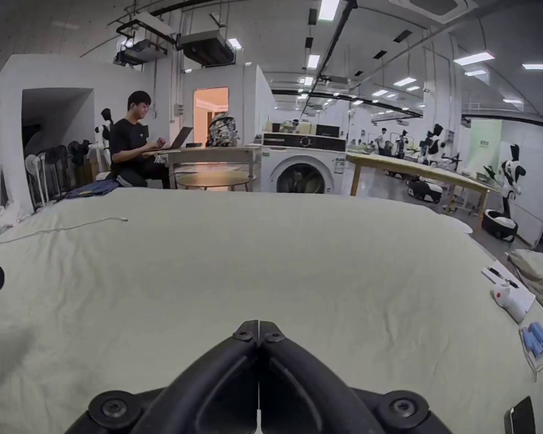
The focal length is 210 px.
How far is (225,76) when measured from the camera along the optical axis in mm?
5276

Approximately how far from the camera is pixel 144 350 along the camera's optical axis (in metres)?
0.213

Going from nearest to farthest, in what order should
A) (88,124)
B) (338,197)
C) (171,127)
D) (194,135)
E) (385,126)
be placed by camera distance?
(338,197) → (88,124) → (171,127) → (194,135) → (385,126)

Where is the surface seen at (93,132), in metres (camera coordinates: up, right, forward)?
(2.035, -4.000, 3.340)

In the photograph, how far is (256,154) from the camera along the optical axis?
4.954 feet

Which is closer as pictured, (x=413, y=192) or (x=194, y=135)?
(x=413, y=192)

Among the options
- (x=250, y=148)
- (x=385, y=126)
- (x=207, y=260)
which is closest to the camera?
(x=207, y=260)

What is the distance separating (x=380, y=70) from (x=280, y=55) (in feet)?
12.808

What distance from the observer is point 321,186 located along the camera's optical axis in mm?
1472

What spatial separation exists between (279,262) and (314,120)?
8411mm

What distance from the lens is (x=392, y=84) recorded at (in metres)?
6.303

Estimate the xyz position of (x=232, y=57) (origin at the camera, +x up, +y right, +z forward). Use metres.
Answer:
(4.742, -1.070, 4.969)

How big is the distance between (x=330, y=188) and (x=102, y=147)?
3782mm

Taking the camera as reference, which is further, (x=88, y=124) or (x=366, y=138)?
(x=366, y=138)

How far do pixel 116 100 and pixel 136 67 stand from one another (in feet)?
5.041

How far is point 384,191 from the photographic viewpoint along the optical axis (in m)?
4.225

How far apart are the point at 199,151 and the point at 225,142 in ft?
0.708

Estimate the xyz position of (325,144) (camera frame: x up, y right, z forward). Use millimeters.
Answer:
(492, 366, 1340)

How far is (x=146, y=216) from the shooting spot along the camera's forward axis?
622mm

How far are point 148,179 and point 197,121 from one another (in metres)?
5.152

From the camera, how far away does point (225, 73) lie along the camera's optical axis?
5229 mm

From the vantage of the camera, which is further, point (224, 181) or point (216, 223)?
point (224, 181)

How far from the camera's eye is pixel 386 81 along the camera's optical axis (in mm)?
6325
